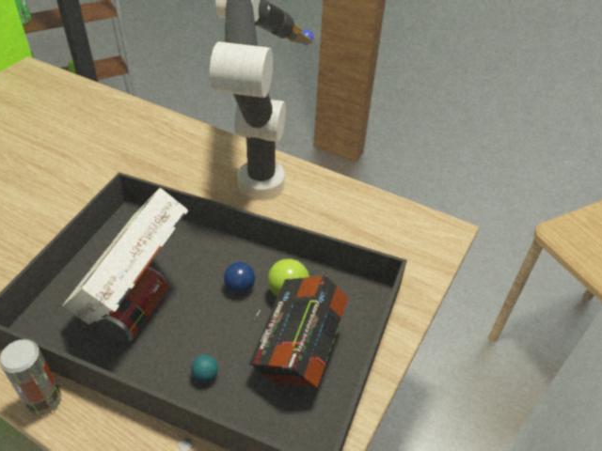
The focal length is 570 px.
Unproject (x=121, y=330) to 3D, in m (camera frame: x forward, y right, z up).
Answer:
(0.905, -0.290, -0.169)

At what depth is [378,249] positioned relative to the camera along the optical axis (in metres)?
1.123

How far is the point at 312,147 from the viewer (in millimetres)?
2393

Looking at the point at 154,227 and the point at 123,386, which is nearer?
the point at 123,386

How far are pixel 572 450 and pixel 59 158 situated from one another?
45.81 inches

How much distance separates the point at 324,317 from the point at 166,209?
0.985 feet

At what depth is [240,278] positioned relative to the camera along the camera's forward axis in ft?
3.242

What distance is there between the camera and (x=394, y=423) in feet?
5.054

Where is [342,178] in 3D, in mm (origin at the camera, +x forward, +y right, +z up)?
(1273, 92, 106)

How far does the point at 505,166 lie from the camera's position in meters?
2.346

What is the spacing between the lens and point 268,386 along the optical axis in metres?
0.897

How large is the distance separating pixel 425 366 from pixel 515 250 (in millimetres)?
609

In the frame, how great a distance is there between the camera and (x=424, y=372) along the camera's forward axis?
165.5cm

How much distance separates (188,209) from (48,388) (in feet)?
1.444

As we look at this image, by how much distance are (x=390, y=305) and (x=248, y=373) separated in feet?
0.833

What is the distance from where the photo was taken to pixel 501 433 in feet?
5.038

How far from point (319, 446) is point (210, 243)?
17.69 inches

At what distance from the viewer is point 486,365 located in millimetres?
1680

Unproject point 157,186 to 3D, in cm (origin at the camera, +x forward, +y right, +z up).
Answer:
(112.0, -28.6, 7.8)
